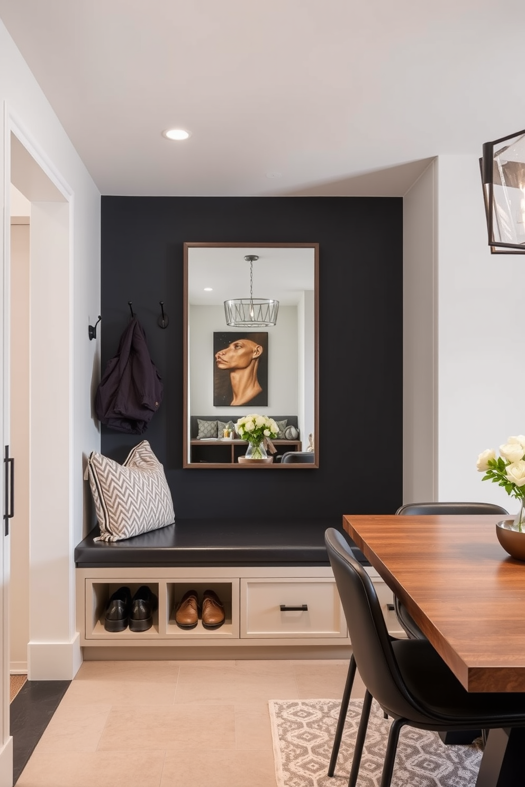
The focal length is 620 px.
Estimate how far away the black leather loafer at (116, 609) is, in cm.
308.4
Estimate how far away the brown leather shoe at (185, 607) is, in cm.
311.9
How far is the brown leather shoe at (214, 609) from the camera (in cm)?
313.9
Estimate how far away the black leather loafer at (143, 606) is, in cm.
309.0
